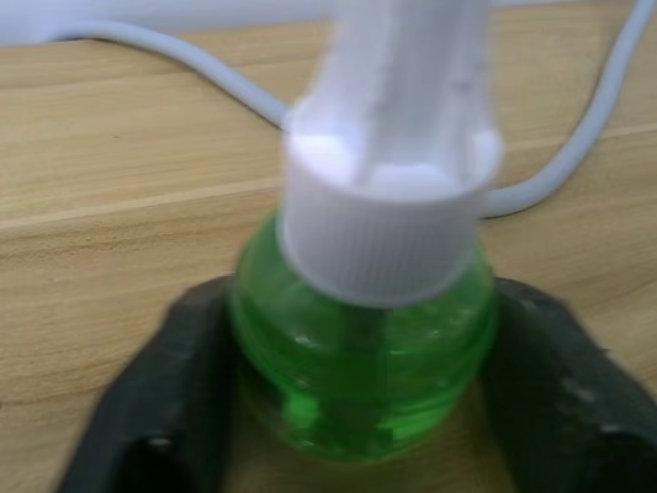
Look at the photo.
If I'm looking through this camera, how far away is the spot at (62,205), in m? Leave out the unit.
0.117
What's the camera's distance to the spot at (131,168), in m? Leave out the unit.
0.127
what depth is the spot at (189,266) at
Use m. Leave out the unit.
0.108
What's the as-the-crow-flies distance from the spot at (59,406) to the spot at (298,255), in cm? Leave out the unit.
5.7
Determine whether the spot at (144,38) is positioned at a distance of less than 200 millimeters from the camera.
Yes
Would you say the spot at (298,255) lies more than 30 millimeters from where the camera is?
Yes
